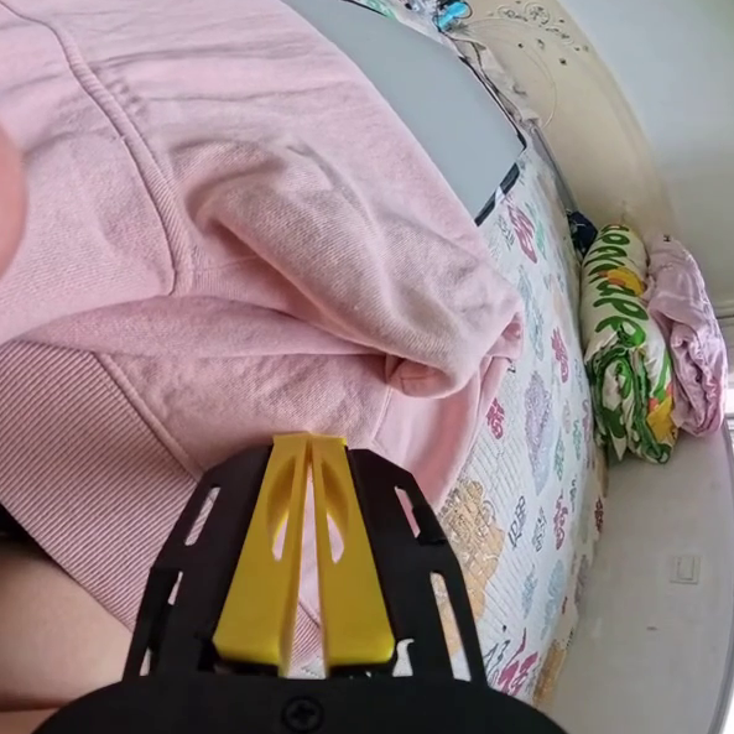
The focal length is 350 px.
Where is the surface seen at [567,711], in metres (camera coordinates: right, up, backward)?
(0.604, -0.842, -0.544)

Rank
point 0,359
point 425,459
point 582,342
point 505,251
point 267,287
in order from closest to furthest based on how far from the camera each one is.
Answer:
point 0,359, point 267,287, point 425,459, point 505,251, point 582,342

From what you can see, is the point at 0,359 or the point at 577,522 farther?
the point at 577,522

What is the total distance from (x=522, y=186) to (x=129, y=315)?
1095 millimetres

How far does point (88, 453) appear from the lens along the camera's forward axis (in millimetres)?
110

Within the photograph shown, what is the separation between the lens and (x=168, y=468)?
0.132 m

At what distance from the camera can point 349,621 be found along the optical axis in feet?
0.180

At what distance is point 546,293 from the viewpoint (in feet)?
2.553

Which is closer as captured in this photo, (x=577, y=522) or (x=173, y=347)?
(x=173, y=347)

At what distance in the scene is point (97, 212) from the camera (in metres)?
0.102

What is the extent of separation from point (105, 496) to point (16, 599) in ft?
0.227

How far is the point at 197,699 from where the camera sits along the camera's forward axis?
3.2 centimetres

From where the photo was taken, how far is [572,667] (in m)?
0.661

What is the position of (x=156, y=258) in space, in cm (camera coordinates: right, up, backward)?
(-8.1, 4.8, -12.2)

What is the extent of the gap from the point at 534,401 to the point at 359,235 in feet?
1.601

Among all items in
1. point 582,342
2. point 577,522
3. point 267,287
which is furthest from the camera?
point 582,342

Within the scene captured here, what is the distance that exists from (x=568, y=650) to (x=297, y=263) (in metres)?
1.201

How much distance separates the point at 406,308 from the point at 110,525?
167 millimetres

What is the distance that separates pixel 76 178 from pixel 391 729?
182 millimetres

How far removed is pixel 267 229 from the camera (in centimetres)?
13.8

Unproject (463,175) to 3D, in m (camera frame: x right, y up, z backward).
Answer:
(0.147, 0.284, -0.481)

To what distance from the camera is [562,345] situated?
32.00 inches
